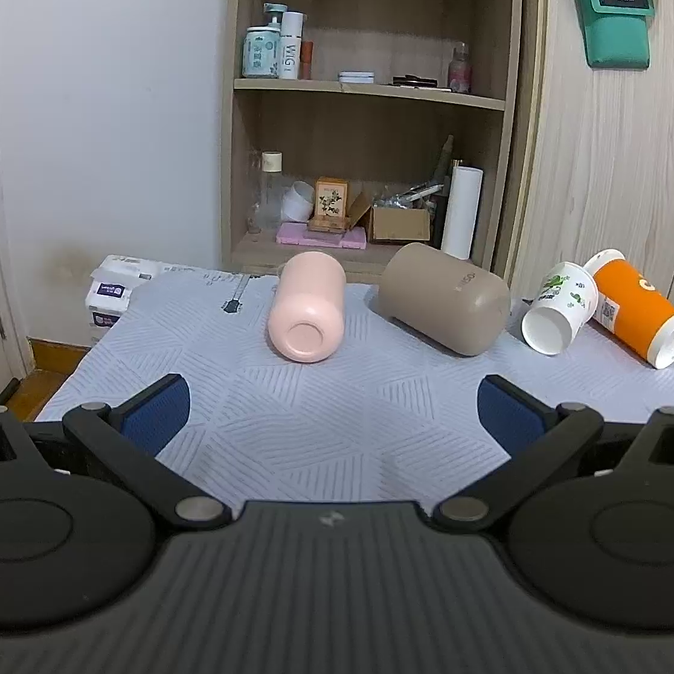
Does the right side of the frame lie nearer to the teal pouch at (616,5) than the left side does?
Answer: yes
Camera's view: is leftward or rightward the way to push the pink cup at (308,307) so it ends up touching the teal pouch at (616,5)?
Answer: rightward
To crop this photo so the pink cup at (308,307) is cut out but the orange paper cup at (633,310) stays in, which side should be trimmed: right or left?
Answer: left
